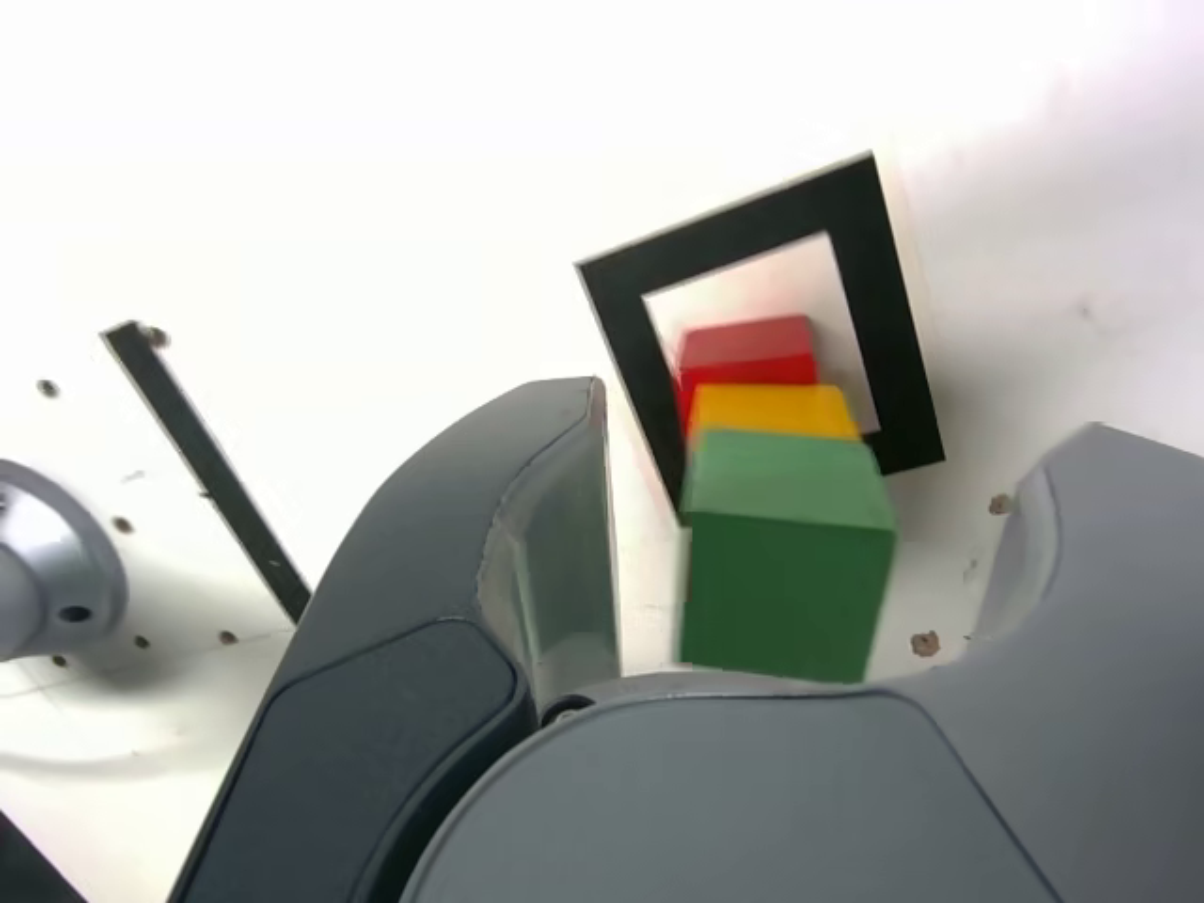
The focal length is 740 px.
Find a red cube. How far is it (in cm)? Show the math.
Location: (759, 352)
Endpoints: (677, 382), (813, 360)
Apparent span = sqrt((813 - 677)^2 + (382 - 360)^2) = 138 px
True span: about 3.9 cm
Depth = focal length * true span / apparent span = 740 * 3.9 / 138 = 20.9 cm
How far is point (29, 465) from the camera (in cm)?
32.5
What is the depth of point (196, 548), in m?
0.329
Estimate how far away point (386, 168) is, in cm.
24.2
